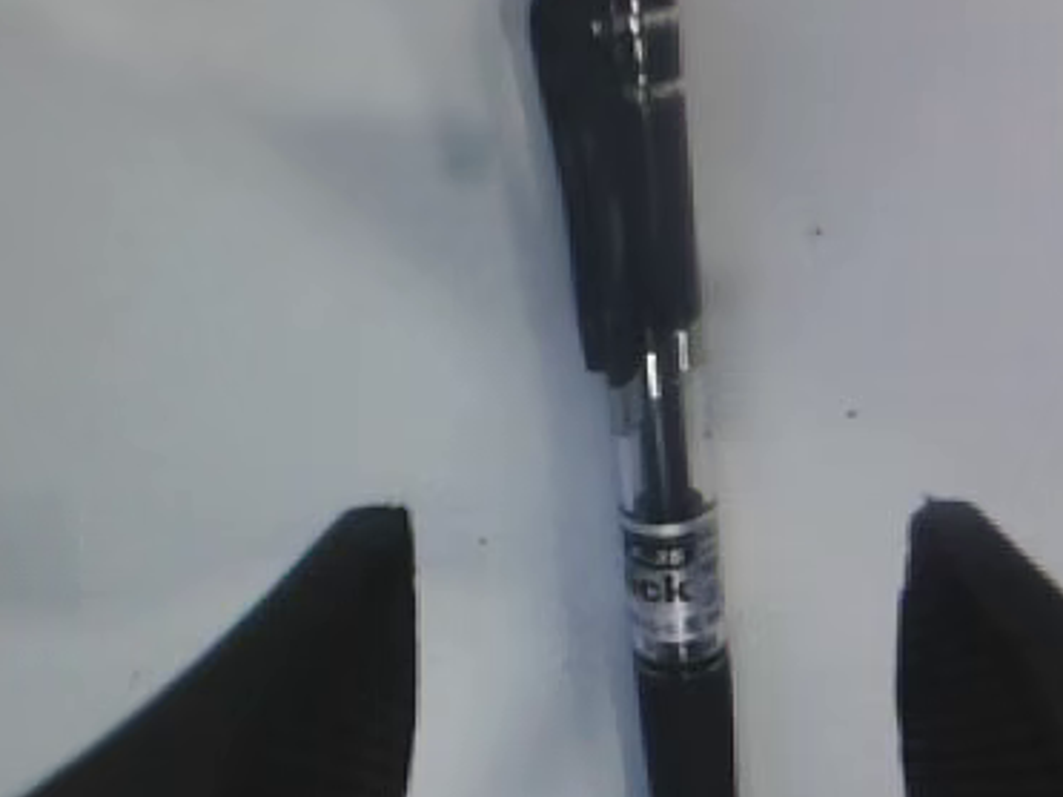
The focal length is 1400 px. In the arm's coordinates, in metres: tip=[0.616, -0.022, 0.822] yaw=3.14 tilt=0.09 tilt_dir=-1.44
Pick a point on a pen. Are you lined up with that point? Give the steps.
Pen: pixel (605, 10)
Going straight down, the gripper lands at: (661, 415)
Offset right in the picture ≈ -0.006 m
Offset up in the picture ≈ 0.046 m
Picture right, in the arm's axes = (cos(yaw), sin(yaw)) = (cos(3.14), sin(3.14)) = (-1.000, 0.002)
Picture up, in the arm's axes = (-sin(yaw), cos(yaw)) = (-0.002, -1.000)
Move = offset right * picture right + offset up * picture up = -0.006 * (-1.000, 0.002) + 0.046 * (-0.002, -1.000) = (0.006, -0.046) m
New position = tip + move = (0.616, -0.022) + (0.006, -0.046) = (0.622, -0.068) m
Length of the move = sqrt(0.006^2 + (-0.046)^2) = 0.046 m
Lined up (within 0.02 m)? 0.046 >= 0.02, so no
